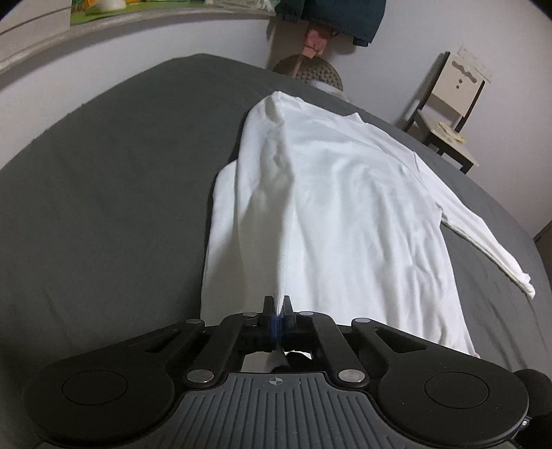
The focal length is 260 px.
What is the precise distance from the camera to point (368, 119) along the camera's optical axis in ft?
1.948

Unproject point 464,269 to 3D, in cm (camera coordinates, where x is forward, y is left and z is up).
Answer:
(36.1, -31.7, -4.2)

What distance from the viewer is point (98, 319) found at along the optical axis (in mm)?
158

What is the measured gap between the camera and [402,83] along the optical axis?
4.789 feet

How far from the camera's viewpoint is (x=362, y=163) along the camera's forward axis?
1.297ft

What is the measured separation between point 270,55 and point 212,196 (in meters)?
1.663

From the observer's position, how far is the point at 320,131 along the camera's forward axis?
0.408 m

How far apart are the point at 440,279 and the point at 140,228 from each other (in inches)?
14.17

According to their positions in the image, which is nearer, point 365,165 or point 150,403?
point 150,403

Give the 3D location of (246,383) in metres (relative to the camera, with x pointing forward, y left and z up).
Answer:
(0.061, 0.008, -0.036)

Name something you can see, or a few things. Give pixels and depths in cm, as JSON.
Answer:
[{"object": "white long-sleeved shirt", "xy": [345, 193], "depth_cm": 33.5}, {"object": "dark grey bed", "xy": [104, 190], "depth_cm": 22.5}, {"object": "round woven stool", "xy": [311, 71], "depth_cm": 147.4}, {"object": "small chair", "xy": [456, 95], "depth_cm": 132.7}]

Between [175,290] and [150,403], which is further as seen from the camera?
[175,290]

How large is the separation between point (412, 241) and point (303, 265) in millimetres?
188

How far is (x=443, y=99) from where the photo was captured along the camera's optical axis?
1.382 m

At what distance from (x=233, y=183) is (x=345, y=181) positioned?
161mm

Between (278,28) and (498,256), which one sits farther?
(278,28)

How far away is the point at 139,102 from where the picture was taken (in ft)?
1.114

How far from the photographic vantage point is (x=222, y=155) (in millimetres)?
311
